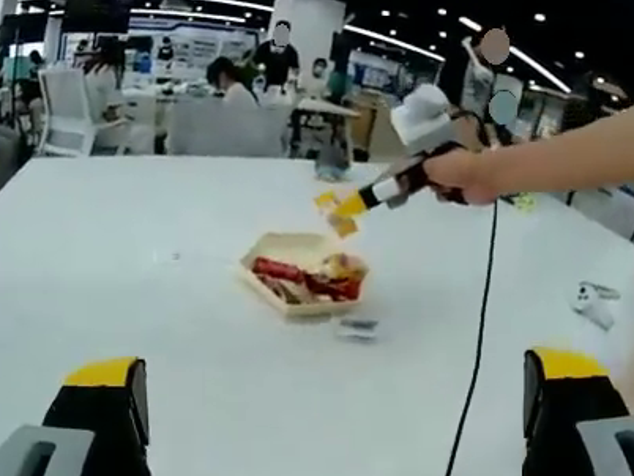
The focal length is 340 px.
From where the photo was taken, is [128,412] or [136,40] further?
[136,40]

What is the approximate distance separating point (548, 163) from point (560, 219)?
4.052ft

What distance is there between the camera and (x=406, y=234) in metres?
0.797

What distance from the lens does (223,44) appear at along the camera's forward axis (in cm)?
505.9

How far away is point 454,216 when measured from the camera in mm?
972

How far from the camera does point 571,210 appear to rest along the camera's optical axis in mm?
1421

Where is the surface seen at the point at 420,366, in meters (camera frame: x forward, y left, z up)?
(0.419, -0.138, -0.178)

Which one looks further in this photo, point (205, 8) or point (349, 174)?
point (205, 8)

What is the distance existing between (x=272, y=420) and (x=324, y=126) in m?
4.037

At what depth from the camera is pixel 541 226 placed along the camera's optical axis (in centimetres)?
106.0

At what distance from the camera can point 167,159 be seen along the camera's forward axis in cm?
96.7

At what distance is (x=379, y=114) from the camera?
14.960 ft

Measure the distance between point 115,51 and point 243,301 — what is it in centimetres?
200.5

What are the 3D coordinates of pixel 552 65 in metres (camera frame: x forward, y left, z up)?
(4.152, -4.106, 2.887)

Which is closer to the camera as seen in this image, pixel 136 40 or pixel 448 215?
pixel 448 215

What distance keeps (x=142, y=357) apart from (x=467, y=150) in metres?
0.462

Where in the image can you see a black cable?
(478, 341)

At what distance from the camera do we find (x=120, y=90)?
1.589m

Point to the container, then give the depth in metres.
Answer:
(302, 279), 0.544 metres

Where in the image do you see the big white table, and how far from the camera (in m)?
[131, 334], 0.370 m
